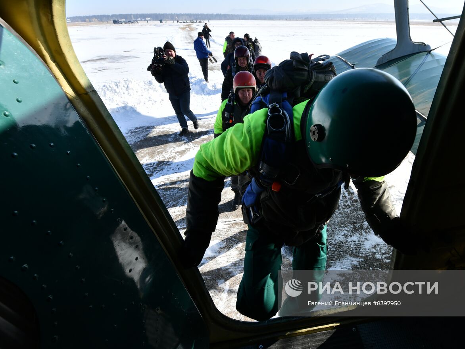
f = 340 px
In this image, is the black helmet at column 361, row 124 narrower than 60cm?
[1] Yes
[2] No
[1] Yes
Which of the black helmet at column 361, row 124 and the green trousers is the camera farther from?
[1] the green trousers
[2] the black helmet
[1] the green trousers
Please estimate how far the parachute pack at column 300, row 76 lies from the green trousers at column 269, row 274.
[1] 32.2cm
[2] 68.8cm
[2] 68.8cm
